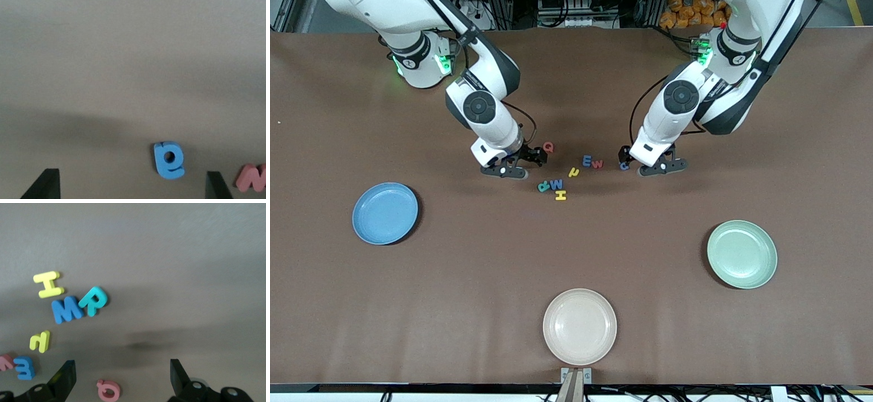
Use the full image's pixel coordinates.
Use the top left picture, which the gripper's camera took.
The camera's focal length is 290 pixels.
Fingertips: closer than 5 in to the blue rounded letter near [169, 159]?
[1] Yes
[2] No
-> [1] Yes
